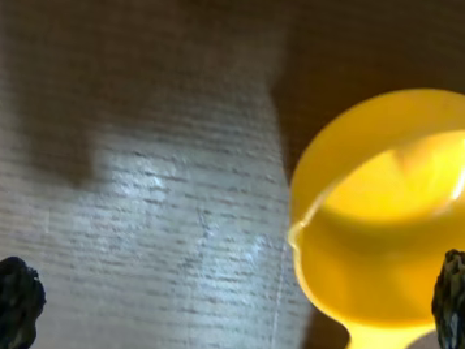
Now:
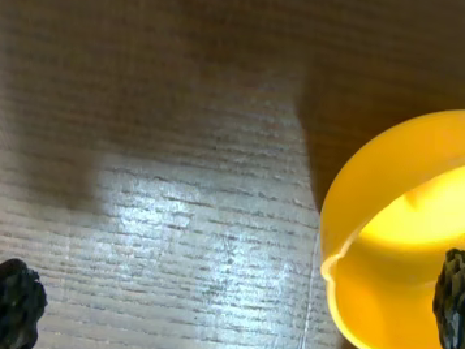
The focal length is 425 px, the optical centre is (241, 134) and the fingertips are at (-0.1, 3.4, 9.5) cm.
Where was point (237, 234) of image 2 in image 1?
[212, 209]
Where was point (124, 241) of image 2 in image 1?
[102, 215]
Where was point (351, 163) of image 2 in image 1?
[318, 138]
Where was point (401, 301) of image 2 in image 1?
[365, 271]
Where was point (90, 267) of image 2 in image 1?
[69, 240]
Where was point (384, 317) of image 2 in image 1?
[348, 283]
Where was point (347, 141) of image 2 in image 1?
[314, 119]
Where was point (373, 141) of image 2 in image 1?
[338, 118]
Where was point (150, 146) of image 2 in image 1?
[127, 123]
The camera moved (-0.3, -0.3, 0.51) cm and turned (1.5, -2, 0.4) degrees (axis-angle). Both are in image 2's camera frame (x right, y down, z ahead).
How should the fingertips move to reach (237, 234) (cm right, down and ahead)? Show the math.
Same point in image 1: (212, 209)
Lens distortion: small, but the shift is too small to rely on once the turn is undone
Depth ~ 12.2 cm
Right of the camera = (x - centre x) * depth / focal length = (237 - 241) * 12.2 / 425 = -0.1 cm
Down from the camera = (y - centre y) * depth / focal length = (234 - 134) * 12.2 / 425 = 2.9 cm
From the fingertips = (right, down, depth) - fingertips = (-0.1, 2.9, 12.2) - (-0.1, 3.4, 9.5) = (0.0, -0.5, 2.7) cm
Would closing now pinch that exact spot? no
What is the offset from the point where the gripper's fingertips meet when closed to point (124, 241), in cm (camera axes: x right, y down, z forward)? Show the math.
Same point in image 1: (102, 215)
Lens distortion: small
Without the rotation = (102, 215) rotated by (-1.5, 2, -0.4) degrees = (118, 227)
Shift in y = 227 - 241 = -14 px
Pixels from centre = 227 - 134 = 93 px
Depth = (focal length * move down - pixels from centre * move ahead) / shift = (425 * (-0.3) - 93 * 0.51) / (-14) = (-127.5 - 47.43) / (-14) = -174.93 / (-14) = 12.5 cm
Right of the camera = (x - centre x) * depth / focal length = (124 - 241) * 12.5 / 425 = -3.4 cm
Down from the camera = (y - centre y) * depth / focal length = (241 - 134) * 12.5 / 425 = 3.1 cm
From the fingertips = (right, down, depth) - fingertips = (-3.4, 3.1, 12.5) - (-0.1, 3.4, 9.5) = (-3.3, -0.3, 3.0) cm
Would closing now pinch that exact spot? no
